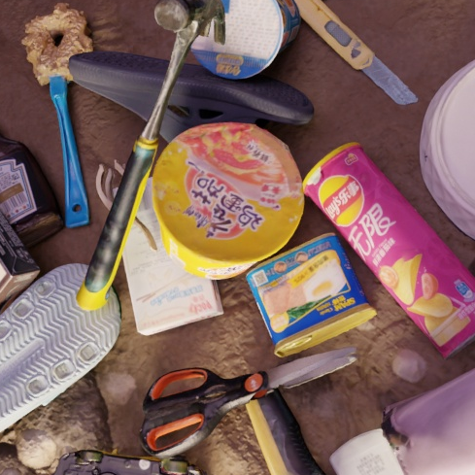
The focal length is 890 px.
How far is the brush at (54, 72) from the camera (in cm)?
97.3
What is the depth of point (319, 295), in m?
0.818
